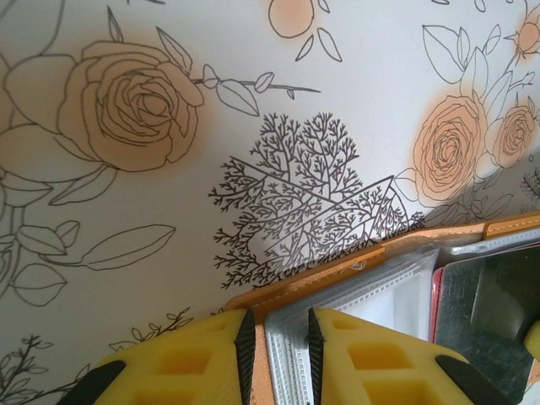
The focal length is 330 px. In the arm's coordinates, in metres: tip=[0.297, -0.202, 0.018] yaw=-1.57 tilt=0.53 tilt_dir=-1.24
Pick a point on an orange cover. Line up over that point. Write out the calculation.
Orange cover: at (337, 272)
Going straight down, the gripper lands at: (278, 322)
Gap right in the image ≈ 0.024 m
Gap up in the image ≈ 0.008 m
Image right, in the arm's axes = (cos(yaw), sin(yaw)) = (cos(-1.57), sin(-1.57)) = (0.001, -1.000)
Image up, in the arm's axes = (-sin(yaw), cos(yaw)) = (1.000, 0.001)
Move = gap right · image right + gap up · image up = 0.024 · (0.001, -1.000) + 0.008 · (1.000, 0.001) = (0.008, -0.024) m
New position = tip + move = (0.297, -0.202) + (0.008, -0.024) = (0.305, -0.226) m
Distance to move = √(0.008² + (-0.024)²) = 0.025 m
Lined up already (within 0.02 m)? 0.025 ≥ 0.02, so no
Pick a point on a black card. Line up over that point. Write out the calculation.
Black card: at (485, 308)
Going straight down, the gripper lands at: (278, 322)
Gap right in the image ≈ 0.094 m
Gap up in the image ≈ -0.023 m, ignoring height (the point only appears above the landing spot because of the viewpoint)
Image right, in the arm's axes = (cos(yaw), sin(yaw)) = (cos(-1.57), sin(-1.57)) = (0.001, -1.000)
Image up, in the arm's axes = (-sin(yaw), cos(yaw)) = (1.000, 0.001)
Move = gap right · image right + gap up · image up = 0.094 · (0.001, -1.000) + (-0.023) · (1.000, 0.001) = (-0.023, -0.094) m
New position = tip + move = (0.297, -0.202) + (-0.023, -0.094) = (0.274, -0.296) m
Distance to move = √((-0.023)² + (-0.094)²) = 0.097 m
Lined up already (within 0.02 m)? 0.097 ≥ 0.02, so no
